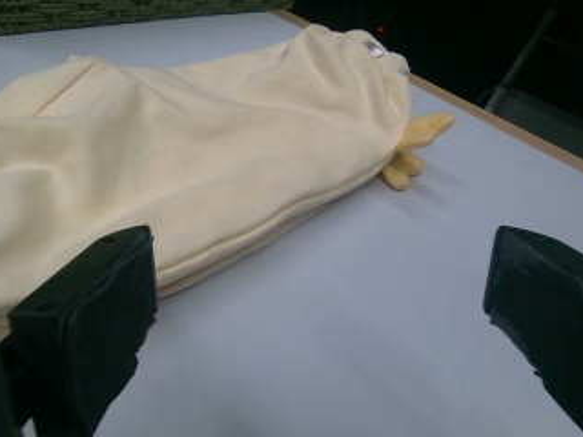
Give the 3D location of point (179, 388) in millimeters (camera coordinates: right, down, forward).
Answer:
(-39, 60, 138)

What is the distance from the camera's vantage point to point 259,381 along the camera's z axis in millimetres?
147

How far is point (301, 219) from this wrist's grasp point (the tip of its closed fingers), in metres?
0.102

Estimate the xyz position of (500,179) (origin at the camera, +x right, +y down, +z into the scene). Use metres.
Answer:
(0.165, -0.031, 0.314)

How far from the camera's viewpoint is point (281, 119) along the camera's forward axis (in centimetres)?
25.7

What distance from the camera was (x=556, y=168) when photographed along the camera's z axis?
14.05 inches

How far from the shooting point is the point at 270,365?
0.501 ft

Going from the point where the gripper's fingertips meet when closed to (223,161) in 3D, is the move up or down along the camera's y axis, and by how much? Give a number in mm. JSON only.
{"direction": "up", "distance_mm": 38}

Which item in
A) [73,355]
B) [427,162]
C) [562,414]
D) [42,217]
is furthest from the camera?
[427,162]

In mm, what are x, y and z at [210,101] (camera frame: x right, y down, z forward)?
(-49, -71, 240)

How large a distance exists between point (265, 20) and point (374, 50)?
198 millimetres

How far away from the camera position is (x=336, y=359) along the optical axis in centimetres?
16.2

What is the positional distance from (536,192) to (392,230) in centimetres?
15.9

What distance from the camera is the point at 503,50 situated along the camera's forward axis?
4.952 feet

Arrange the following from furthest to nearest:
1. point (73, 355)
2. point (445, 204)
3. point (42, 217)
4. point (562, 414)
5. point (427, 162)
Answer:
point (427, 162)
point (445, 204)
point (562, 414)
point (42, 217)
point (73, 355)

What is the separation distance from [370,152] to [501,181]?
13.2 centimetres

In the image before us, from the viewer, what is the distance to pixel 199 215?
0.558 feet

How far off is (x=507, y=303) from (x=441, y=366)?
0.326 ft

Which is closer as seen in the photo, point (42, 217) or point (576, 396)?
point (576, 396)

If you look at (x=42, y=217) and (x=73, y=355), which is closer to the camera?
(x=73, y=355)

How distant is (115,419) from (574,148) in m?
1.824

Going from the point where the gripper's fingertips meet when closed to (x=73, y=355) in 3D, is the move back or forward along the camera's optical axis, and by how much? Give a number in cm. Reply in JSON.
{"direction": "back", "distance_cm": 5.2}

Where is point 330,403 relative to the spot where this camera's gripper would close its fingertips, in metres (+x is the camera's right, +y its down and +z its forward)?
(0.007, 0.063, 0.035)

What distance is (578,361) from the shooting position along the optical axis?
0.069 metres

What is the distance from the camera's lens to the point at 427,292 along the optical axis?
0.665 feet

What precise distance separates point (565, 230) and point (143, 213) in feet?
0.926

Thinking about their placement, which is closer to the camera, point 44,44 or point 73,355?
point 73,355
